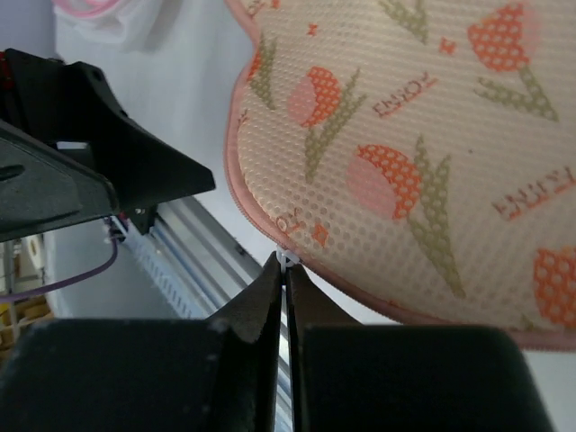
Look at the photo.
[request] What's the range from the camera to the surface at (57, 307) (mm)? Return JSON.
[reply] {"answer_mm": 774}
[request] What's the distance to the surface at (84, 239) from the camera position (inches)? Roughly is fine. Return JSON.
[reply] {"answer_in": 23}
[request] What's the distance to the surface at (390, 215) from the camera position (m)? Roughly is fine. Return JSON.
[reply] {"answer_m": 0.11}
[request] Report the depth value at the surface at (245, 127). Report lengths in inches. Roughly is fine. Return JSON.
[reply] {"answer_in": 5}
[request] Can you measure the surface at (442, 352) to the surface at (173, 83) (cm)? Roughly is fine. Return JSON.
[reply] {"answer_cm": 36}
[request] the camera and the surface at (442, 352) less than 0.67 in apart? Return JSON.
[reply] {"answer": false}
